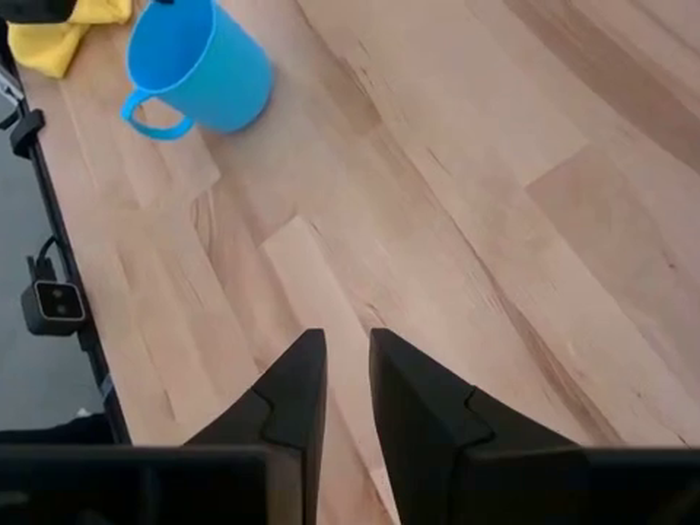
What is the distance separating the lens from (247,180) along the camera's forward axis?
405mm

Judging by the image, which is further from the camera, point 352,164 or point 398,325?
point 352,164

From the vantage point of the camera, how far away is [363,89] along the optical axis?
1.229ft

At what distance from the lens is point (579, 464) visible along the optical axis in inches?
1.54

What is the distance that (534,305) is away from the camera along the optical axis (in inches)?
11.88

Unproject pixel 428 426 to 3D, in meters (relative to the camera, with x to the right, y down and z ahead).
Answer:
(0.011, 0.024, 0.070)

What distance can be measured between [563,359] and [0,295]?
2282 millimetres

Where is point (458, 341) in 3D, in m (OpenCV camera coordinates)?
(0.070, 0.052, 0.315)

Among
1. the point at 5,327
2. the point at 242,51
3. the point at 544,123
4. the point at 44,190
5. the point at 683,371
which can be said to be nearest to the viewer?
the point at 683,371

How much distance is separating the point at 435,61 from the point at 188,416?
0.340m

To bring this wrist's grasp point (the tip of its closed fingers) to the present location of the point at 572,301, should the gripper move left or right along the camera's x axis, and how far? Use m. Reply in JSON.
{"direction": "right", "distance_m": 0.131}

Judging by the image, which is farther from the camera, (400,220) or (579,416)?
(400,220)

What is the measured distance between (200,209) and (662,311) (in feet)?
1.138

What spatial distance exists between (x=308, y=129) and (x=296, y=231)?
86 mm

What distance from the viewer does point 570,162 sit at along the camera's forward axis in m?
0.308

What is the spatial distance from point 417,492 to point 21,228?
232.8cm

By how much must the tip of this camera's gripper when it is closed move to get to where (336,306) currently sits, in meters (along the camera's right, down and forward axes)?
(-0.012, 0.013, 0.242)

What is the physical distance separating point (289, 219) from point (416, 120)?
0.401ft

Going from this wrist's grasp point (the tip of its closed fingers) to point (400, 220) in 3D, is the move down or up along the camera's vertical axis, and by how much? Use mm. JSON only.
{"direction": "up", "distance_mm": 49}

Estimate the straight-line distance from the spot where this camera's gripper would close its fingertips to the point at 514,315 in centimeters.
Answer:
22.0

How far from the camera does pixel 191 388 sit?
390mm

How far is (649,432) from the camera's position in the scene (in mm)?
269

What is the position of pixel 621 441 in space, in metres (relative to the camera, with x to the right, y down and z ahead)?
(0.149, 0.099, 0.273)

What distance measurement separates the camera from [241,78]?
0.365m

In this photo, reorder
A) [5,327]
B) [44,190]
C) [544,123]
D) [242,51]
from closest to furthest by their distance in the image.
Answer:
[544,123], [242,51], [44,190], [5,327]

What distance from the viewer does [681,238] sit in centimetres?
27.9

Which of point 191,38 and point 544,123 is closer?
point 544,123
